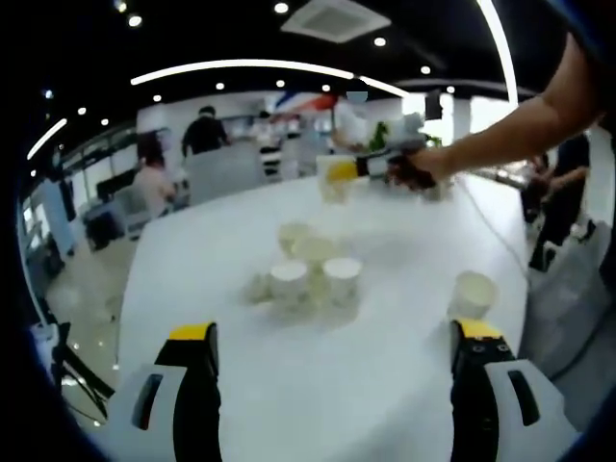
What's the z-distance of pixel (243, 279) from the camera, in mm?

378 mm

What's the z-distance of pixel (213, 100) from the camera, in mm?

3419 mm

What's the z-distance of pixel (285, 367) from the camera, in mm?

219 mm

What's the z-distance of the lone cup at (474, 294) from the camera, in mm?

209 mm

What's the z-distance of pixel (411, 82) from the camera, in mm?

3725 mm

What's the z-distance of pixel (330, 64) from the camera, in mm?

3469 mm

